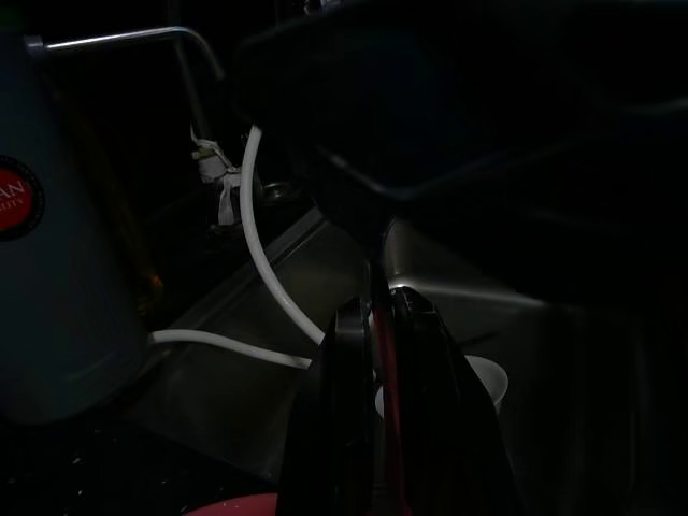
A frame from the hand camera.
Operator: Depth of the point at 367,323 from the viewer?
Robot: Its depth is about 91 mm.
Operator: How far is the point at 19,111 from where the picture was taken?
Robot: Roughly 251 mm.
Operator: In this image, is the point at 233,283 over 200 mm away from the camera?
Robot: yes
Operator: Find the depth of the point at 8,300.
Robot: It's about 266 mm away.
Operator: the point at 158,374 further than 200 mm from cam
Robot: yes
